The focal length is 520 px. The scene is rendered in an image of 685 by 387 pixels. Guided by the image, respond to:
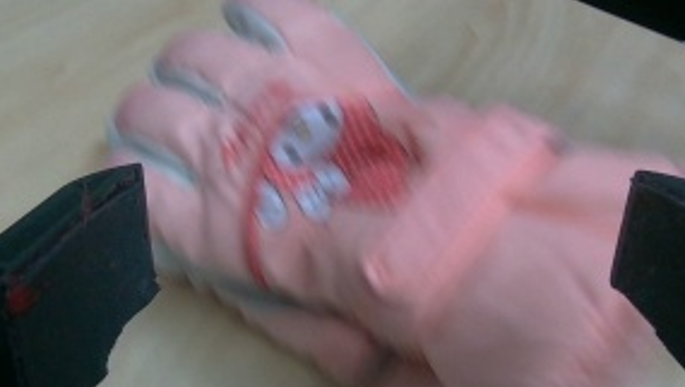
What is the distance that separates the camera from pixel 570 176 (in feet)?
0.498

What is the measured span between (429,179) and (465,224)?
1.7 centimetres

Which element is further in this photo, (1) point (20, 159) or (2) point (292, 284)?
(1) point (20, 159)

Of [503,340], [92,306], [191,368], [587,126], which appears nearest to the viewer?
[92,306]

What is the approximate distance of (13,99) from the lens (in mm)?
265

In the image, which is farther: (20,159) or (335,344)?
(20,159)

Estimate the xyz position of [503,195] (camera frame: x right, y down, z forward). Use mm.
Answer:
(45, 1, 146)

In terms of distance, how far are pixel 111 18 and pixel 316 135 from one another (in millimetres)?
223

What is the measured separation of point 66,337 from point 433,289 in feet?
0.292

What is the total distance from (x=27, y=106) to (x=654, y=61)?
1.265ft

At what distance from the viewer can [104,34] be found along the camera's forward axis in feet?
1.002

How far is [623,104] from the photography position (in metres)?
0.316

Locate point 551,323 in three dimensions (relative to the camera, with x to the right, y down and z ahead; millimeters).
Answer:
(50, 31, 126)

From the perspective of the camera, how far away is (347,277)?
0.468 ft

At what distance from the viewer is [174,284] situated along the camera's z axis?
8.36 inches

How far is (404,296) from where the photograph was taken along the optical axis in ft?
0.437

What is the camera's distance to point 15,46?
0.954 ft

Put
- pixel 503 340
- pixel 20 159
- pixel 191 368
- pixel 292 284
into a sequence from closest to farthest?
pixel 503 340 < pixel 292 284 < pixel 191 368 < pixel 20 159

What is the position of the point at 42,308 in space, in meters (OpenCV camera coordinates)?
(-0.037, 0.014, 0.063)

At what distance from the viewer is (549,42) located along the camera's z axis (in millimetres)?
349

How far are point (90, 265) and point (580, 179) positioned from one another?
0.131 meters

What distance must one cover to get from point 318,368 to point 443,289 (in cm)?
8.4

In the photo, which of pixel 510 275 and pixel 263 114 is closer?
pixel 510 275
